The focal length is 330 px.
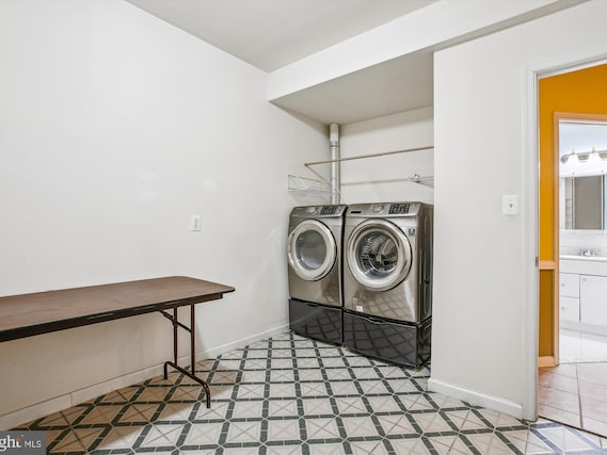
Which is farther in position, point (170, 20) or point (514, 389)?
point (170, 20)

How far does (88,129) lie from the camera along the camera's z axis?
6.50 feet

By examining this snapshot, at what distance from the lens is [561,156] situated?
3888mm

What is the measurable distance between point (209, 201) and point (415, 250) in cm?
157

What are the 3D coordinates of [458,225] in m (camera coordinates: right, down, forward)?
(0.94, -0.01, 2.00)

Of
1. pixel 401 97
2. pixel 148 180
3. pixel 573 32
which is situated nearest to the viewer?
pixel 573 32

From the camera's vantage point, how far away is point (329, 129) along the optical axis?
12.3 feet

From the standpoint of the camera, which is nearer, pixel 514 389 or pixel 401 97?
pixel 514 389

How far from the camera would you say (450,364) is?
2.03 metres

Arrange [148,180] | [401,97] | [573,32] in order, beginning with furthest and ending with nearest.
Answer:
[401,97] > [148,180] > [573,32]

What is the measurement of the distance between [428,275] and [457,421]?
952 mm

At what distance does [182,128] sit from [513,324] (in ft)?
8.06

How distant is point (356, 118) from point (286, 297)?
6.60ft

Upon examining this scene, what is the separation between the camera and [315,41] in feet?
8.25

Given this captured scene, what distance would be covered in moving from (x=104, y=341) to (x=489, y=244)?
2347 mm

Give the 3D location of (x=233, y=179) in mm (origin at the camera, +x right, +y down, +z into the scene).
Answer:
(-574, -395, 2766)

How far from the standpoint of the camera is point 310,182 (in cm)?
353

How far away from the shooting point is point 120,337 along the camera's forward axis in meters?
2.13

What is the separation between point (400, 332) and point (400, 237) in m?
0.69

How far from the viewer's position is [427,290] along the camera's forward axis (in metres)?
2.42

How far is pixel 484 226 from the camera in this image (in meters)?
1.90

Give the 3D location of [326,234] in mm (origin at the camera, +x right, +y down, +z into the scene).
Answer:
(201, 62, 2794)
